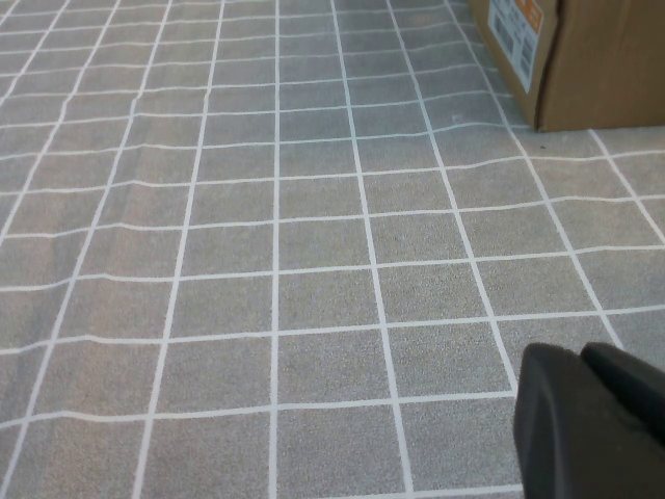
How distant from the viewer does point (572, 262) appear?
30.8 cm

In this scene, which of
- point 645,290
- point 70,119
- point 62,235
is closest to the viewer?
point 645,290

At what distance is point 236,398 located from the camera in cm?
25.9

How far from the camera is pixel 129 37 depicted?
1.723ft

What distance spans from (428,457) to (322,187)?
177mm

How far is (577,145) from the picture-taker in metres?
0.382

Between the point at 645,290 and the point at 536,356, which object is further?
the point at 645,290

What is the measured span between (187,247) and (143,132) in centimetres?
12.6

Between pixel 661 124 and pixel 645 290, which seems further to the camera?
pixel 661 124

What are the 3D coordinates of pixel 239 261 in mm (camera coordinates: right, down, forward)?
(-46, -1, 320)

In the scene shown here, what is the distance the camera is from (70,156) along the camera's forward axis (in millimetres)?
398

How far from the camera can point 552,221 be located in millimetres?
331

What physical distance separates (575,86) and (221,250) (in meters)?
0.224

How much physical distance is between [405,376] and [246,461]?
73 mm

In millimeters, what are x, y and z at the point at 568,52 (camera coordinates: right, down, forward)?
(134, -118, 355)

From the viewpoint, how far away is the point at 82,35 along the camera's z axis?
20.98 inches

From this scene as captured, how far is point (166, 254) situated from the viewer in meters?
0.327

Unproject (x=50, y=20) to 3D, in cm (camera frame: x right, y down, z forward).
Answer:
(-24.6, -21.5, 56.1)

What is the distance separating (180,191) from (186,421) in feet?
0.516

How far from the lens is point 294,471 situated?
9.23 inches

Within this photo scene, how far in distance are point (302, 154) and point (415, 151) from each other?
0.226ft

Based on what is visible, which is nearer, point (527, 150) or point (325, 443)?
point (325, 443)

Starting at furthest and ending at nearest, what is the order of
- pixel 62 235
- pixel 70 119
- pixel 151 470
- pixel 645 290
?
1. pixel 70 119
2. pixel 62 235
3. pixel 645 290
4. pixel 151 470
